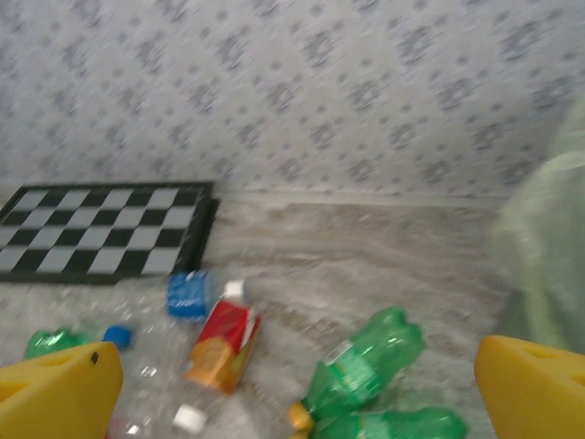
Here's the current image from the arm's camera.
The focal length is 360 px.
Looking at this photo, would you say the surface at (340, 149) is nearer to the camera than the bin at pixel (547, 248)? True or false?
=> false
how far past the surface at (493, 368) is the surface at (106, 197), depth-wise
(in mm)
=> 506
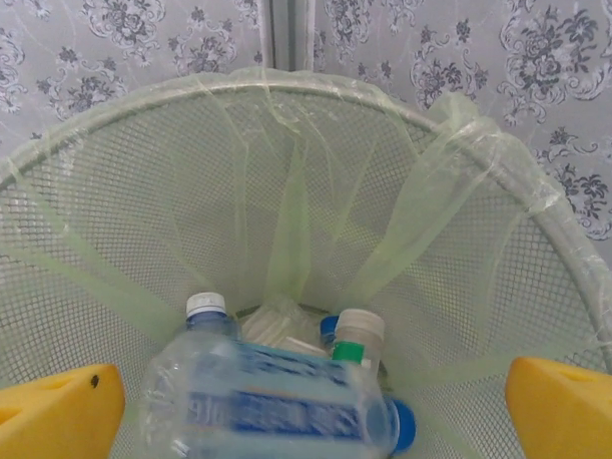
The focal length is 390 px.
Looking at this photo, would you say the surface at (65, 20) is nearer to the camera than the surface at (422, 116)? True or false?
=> false
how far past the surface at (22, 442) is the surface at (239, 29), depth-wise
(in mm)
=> 327
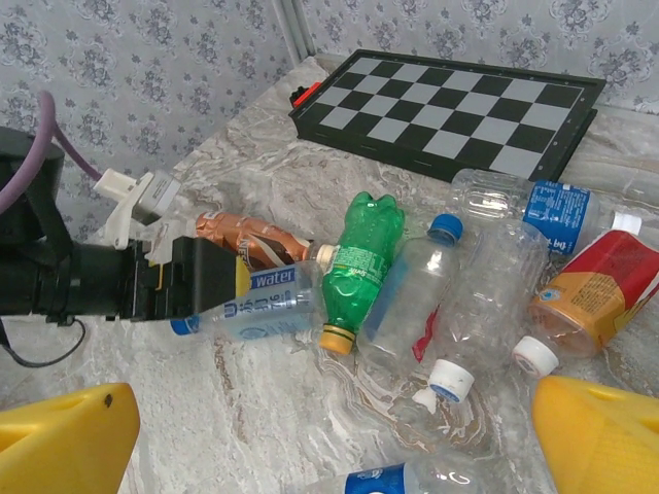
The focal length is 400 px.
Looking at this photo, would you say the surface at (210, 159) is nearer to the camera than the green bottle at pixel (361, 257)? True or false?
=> false
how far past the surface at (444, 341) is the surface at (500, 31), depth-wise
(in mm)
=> 213
